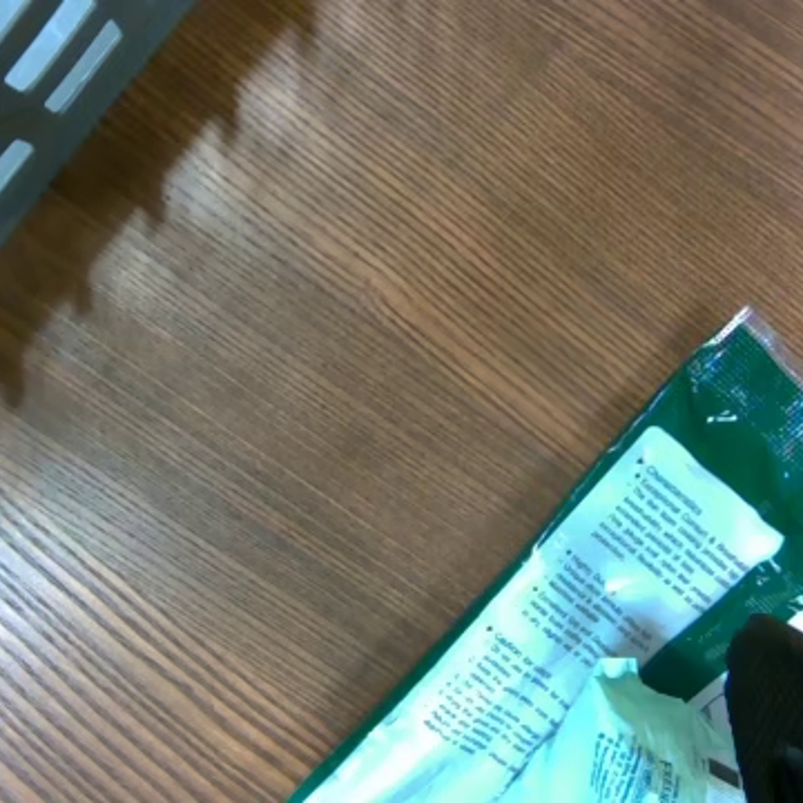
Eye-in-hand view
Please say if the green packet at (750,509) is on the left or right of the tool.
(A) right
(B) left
(A)

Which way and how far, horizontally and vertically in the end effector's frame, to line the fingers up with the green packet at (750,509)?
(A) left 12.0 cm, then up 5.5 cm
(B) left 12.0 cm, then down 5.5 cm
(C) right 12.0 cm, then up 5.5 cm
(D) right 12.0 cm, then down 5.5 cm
(D)

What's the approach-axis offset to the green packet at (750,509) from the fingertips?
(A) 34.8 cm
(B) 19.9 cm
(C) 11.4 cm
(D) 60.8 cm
(C)

